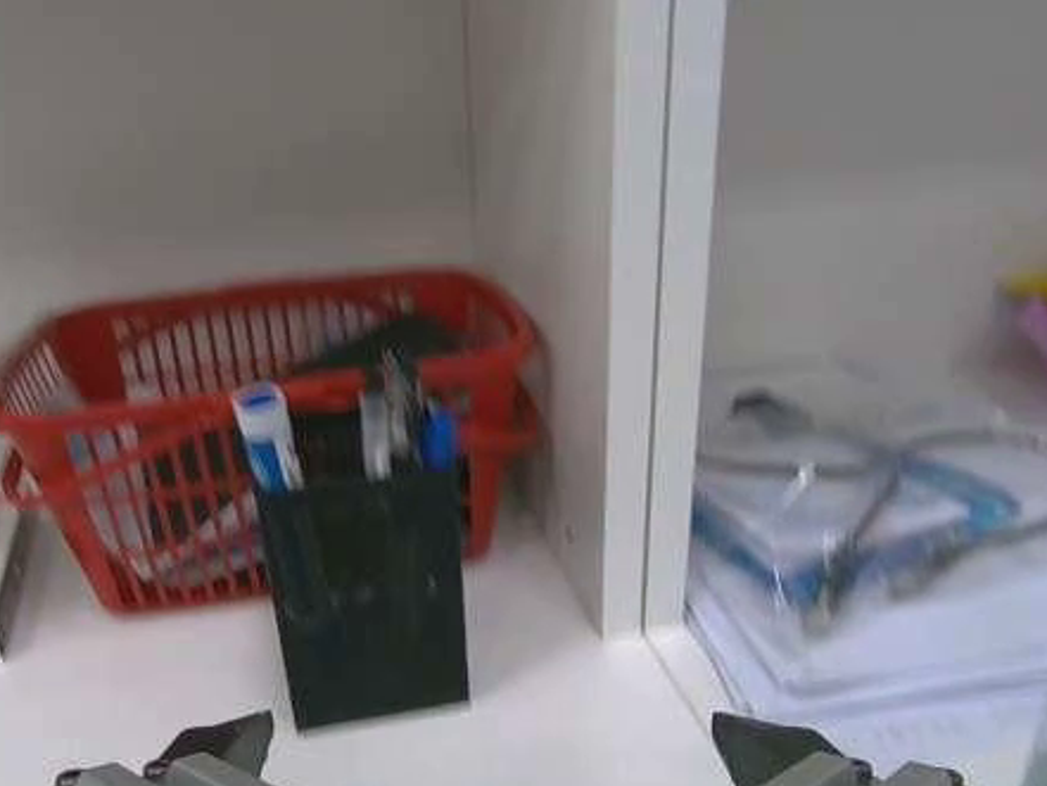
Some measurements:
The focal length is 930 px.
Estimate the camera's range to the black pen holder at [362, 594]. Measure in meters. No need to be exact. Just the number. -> 0.35
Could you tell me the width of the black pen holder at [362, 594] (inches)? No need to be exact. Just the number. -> 3
